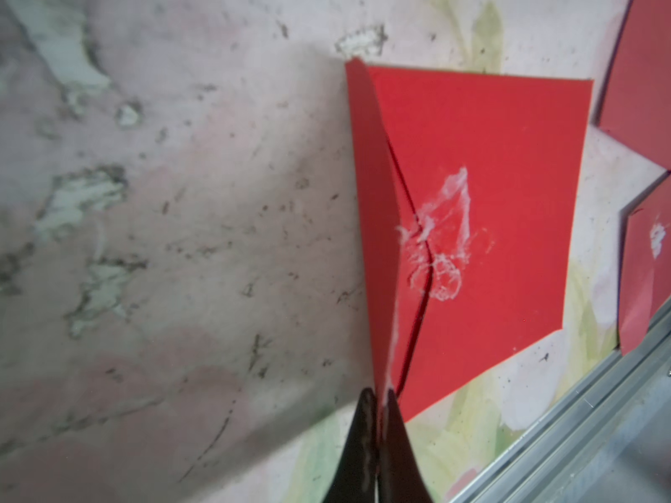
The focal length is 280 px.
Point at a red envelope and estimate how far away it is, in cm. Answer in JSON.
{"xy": [470, 143], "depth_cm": 9.4}
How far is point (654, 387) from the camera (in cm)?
24.4
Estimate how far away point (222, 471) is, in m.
0.088
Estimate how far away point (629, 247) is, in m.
0.166
